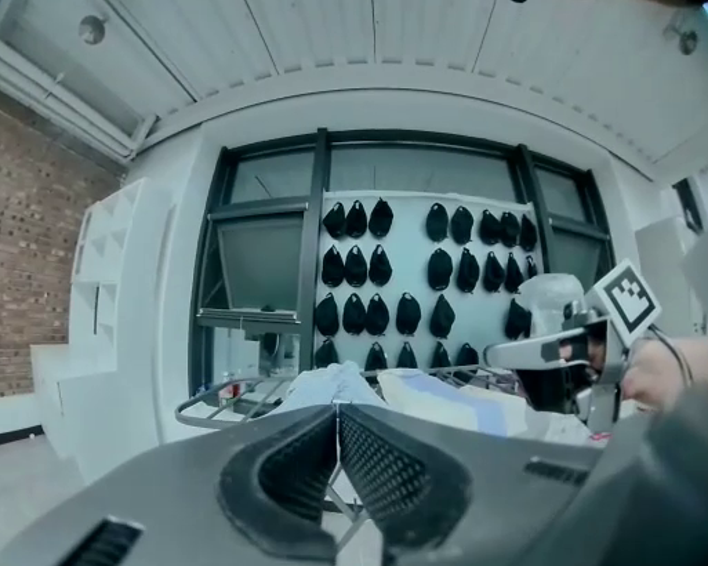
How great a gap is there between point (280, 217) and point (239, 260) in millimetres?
503

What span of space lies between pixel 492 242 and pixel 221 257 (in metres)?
2.085

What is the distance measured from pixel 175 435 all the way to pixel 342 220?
6.117 ft

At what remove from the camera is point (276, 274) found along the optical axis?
1.519 metres

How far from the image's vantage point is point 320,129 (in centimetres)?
145.0

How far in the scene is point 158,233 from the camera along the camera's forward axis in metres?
0.992

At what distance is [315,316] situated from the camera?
4.078 ft

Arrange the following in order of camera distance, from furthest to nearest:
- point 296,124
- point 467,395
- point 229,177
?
1. point 229,177
2. point 296,124
3. point 467,395

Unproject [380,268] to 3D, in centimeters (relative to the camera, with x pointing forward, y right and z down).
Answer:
(129.0, 16.4, -9.1)

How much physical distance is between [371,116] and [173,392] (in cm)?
247.3

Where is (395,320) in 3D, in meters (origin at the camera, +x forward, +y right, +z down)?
(1.303, 0.268, 0.242)

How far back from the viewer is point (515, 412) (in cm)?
39.7

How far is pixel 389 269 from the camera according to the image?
1305 millimetres

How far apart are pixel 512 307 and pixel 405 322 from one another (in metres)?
0.768

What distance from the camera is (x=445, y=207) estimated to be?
1332 mm

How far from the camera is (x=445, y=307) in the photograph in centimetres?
119.7

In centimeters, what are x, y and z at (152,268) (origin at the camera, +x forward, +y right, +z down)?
(96.3, -125.3, -11.3)

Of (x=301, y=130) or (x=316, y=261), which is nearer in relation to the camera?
(x=316, y=261)

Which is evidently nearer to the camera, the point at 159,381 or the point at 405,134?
the point at 159,381

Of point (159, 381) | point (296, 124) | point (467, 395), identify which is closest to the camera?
point (467, 395)

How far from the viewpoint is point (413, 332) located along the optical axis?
1256 mm

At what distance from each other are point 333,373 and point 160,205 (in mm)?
1481

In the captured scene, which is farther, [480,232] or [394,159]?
[394,159]
